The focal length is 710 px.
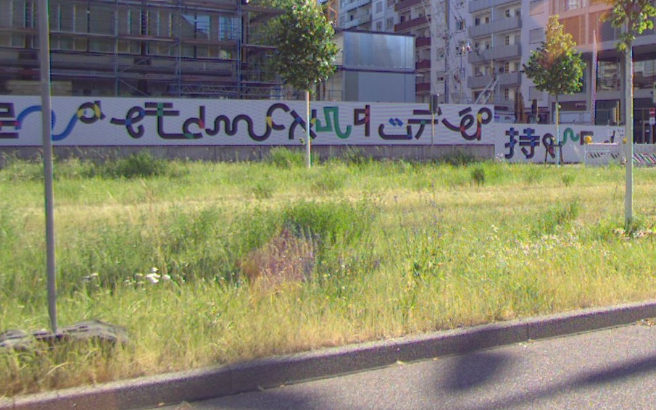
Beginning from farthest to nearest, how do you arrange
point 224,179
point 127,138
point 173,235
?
point 127,138
point 224,179
point 173,235

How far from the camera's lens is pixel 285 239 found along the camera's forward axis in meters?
8.19

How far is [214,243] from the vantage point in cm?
905

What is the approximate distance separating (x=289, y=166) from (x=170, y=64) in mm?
22714

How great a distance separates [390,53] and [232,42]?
653 inches

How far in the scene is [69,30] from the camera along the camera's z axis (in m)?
38.9

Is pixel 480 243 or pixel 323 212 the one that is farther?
pixel 323 212

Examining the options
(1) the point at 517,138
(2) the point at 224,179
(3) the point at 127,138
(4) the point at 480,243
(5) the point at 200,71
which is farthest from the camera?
(5) the point at 200,71

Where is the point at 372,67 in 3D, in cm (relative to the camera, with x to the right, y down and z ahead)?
(344, -1013, 5418)

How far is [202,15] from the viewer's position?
4204cm

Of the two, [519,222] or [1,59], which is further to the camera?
[1,59]

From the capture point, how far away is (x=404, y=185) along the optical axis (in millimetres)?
16860

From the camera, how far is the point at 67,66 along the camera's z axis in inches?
1571

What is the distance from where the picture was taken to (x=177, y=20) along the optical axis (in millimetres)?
39721

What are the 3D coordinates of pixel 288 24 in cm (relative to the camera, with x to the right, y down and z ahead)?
(-127, -554, 2306)

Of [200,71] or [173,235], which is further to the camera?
[200,71]

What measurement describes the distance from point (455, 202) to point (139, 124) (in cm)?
2285

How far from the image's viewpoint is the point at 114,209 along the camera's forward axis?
12.6m

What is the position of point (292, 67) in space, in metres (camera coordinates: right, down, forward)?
(-1.09, -4.13, 22.55)

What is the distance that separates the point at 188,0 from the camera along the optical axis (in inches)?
1598

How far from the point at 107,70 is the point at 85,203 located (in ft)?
89.0

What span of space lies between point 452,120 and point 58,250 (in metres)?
29.2

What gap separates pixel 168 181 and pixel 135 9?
25.4 metres
